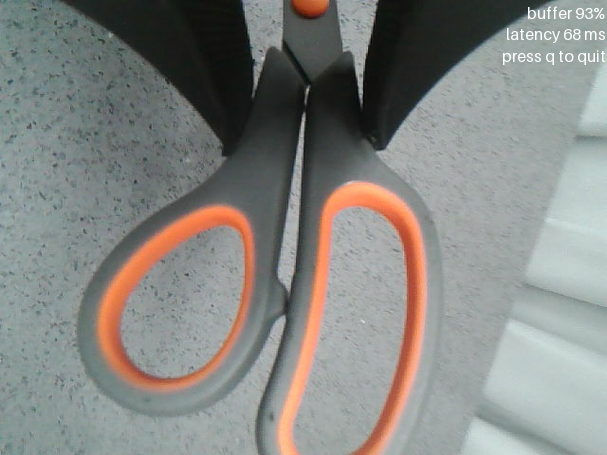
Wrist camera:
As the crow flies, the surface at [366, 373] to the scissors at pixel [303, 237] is 13.3 inches.
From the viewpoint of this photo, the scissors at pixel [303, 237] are 3.8 inches away.
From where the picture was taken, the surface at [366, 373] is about 16.2 inches away.
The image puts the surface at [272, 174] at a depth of 3.9 inches.
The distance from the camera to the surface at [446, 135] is 15.0 inches.
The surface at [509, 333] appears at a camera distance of 19.4 inches.
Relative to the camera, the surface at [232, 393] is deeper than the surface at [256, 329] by 10.0 inches.
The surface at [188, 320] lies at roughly 12.2 inches from the camera.
